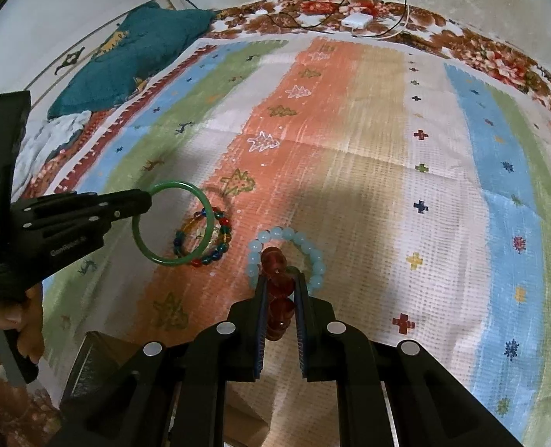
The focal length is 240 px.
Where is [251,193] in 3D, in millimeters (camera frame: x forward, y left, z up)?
(247, 24, 31)

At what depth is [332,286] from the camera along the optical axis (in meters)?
0.186

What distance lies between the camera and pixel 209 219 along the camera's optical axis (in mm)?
215

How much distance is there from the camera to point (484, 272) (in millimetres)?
158

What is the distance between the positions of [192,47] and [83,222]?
0.736 metres

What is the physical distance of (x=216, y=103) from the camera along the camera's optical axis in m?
0.355

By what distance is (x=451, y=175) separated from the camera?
0.216m

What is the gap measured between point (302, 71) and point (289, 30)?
0.329m

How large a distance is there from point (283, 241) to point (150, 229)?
0.499 ft

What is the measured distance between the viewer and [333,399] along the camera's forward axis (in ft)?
0.454

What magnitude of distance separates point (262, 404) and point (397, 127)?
340 mm

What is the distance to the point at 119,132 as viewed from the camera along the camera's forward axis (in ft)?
1.270

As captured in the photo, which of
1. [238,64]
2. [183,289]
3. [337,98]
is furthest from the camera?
[238,64]

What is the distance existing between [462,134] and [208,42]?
2.404 ft

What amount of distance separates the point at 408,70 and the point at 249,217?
433 millimetres

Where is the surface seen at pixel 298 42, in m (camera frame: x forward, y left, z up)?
(0.456, -0.050, 0.440)

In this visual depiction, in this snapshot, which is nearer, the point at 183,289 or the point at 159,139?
the point at 183,289

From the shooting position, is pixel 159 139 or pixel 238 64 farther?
pixel 238 64

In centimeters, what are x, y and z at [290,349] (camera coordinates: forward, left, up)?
(16.6, -1.1, -9.7)

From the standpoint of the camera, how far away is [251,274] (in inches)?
7.96

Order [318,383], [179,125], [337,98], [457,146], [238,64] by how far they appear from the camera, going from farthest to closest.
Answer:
[238,64], [179,125], [337,98], [457,146], [318,383]

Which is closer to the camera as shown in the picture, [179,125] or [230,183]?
[230,183]

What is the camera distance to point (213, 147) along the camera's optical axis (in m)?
0.296
